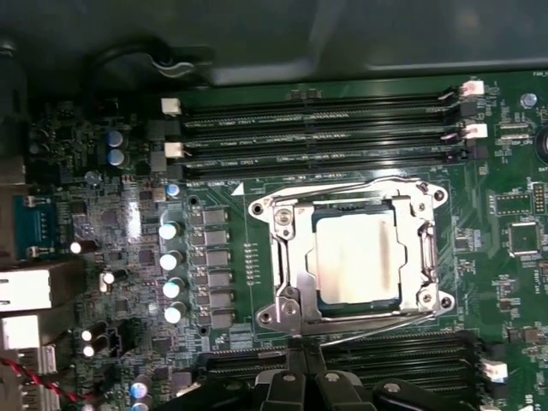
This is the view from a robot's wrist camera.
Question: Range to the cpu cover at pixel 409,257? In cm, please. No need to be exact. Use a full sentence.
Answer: From where the picture was taken, the cpu cover at pixel 409,257 is about 17 cm away.

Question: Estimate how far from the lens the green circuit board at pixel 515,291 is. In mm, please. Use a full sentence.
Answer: The camera sees the green circuit board at pixel 515,291 at a depth of 178 mm.

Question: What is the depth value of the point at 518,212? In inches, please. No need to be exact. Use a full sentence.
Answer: The point at 518,212 lies at roughly 7 in from the camera.

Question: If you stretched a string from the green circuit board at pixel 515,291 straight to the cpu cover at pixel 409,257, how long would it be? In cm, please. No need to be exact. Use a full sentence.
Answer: The estimated distance from the cpu cover at pixel 409,257 to the green circuit board at pixel 515,291 is 6 cm.

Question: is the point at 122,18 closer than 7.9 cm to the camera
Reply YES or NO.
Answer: NO.

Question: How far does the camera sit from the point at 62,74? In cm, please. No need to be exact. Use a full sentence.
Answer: The point at 62,74 has a depth from the camera of 15 cm.

